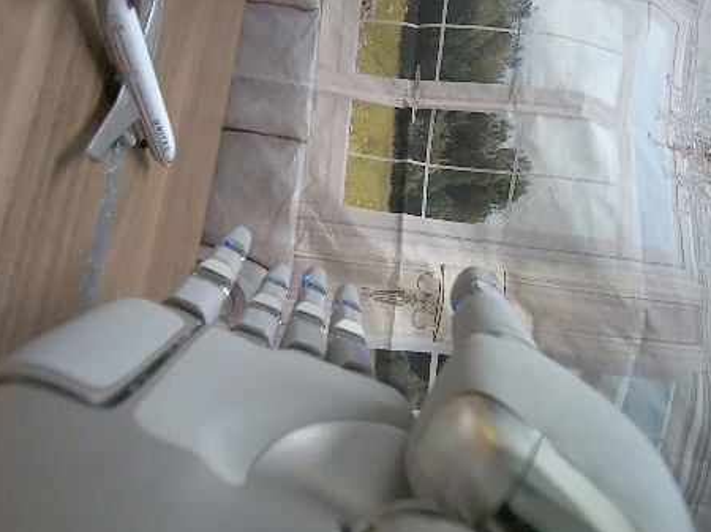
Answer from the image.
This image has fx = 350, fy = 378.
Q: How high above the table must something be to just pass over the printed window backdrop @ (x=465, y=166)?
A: 0.435m.
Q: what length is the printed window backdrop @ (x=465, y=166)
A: 0.275m.
